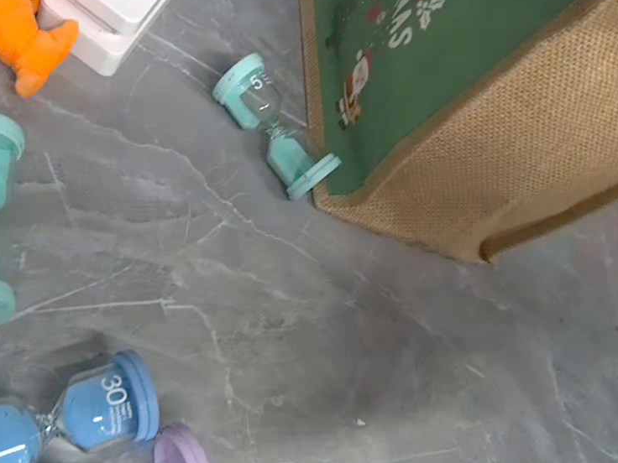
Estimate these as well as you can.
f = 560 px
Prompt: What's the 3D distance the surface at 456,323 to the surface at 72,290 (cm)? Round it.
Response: 31

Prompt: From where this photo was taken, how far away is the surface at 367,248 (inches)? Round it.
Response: 18

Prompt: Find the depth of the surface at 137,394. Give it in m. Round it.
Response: 0.26

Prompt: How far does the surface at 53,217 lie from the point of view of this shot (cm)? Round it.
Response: 31

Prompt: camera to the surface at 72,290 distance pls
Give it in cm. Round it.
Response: 30

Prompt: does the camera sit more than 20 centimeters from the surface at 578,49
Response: Yep.

